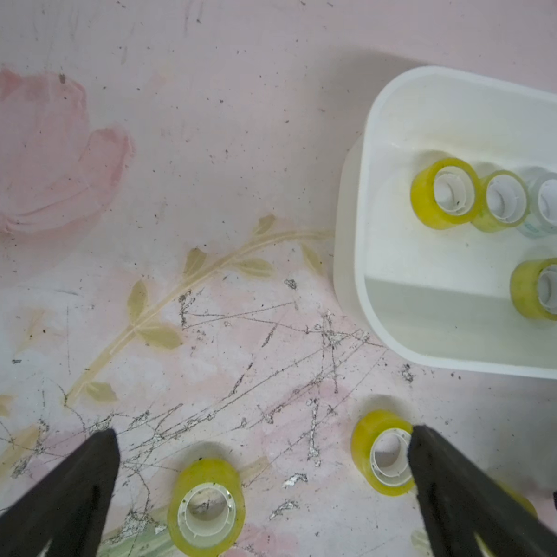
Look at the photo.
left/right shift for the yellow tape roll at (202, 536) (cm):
left 3.8
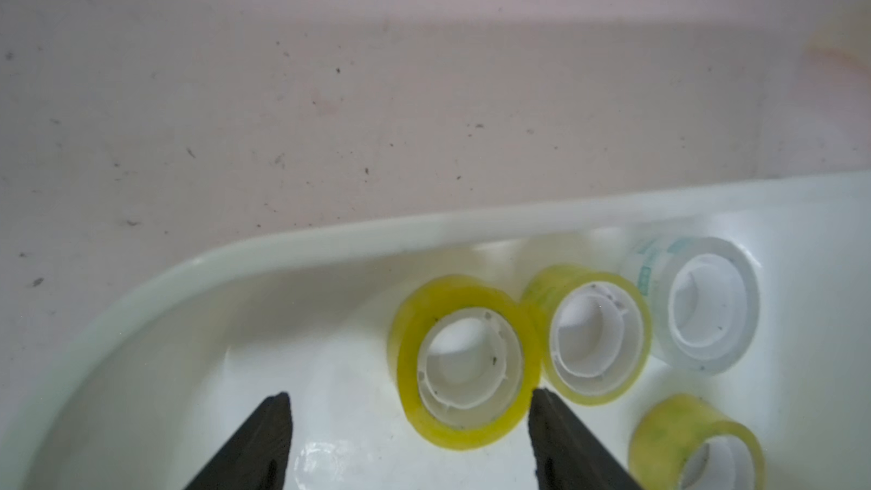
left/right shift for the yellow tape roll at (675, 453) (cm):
right 9.8
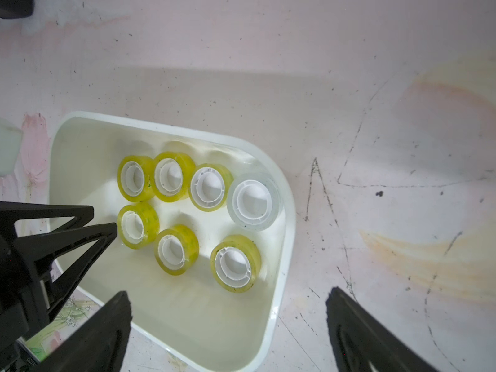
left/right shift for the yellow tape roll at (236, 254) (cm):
right 0.9
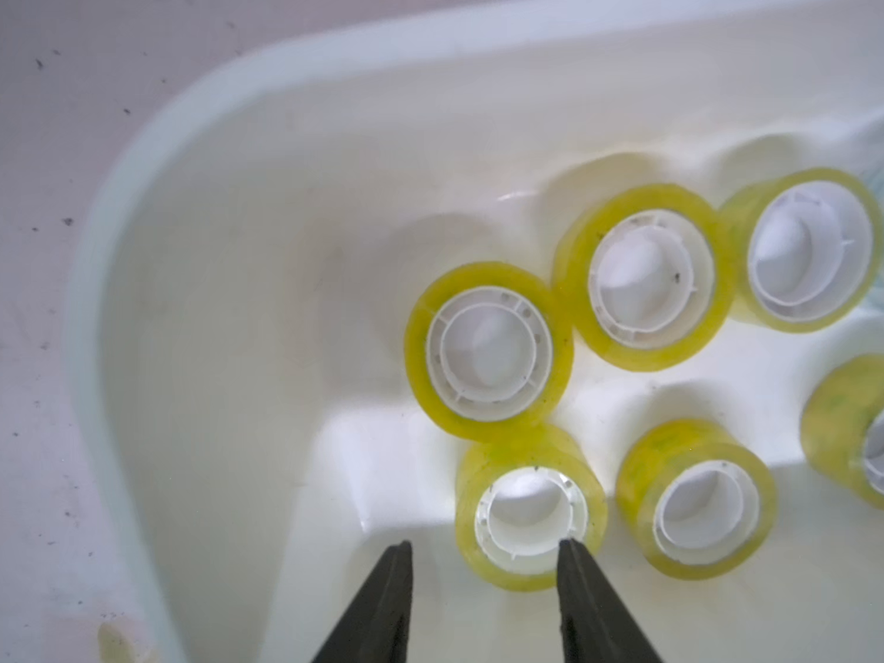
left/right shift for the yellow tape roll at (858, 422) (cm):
right 11.8
